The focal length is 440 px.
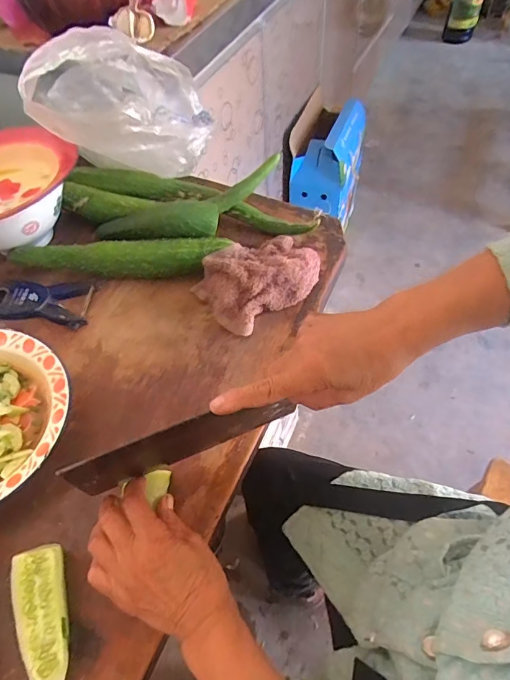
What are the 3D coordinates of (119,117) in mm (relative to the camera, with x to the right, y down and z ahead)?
(-171, -278, 562)

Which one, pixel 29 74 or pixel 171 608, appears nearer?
pixel 171 608

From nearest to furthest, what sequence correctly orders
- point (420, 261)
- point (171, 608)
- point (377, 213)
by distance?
1. point (171, 608)
2. point (420, 261)
3. point (377, 213)

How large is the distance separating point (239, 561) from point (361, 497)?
52.2 cm

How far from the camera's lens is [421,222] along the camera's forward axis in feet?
5.422

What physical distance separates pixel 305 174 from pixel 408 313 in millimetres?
1164

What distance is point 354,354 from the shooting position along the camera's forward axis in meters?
0.325

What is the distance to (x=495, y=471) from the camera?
0.631 meters

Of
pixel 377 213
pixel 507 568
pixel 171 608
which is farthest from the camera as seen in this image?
pixel 377 213

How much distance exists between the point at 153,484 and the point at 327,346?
0.701 ft

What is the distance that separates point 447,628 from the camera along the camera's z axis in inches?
10.91

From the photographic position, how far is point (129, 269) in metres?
0.556

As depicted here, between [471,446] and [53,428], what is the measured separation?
102.2 cm

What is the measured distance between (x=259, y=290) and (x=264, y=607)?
71.9 cm

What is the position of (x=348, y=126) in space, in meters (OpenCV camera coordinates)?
(0.289, -0.658, 1.410)

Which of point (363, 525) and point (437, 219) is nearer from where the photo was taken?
point (363, 525)

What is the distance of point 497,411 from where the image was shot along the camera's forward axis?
120.7 cm

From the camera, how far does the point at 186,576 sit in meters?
0.332

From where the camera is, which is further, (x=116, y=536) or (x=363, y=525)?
(x=363, y=525)

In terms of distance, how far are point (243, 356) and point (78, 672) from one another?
32.8 centimetres

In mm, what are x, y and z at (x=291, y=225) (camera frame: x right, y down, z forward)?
(48, -153, 603)

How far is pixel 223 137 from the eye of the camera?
0.984 m

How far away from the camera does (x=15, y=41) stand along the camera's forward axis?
74.3 centimetres
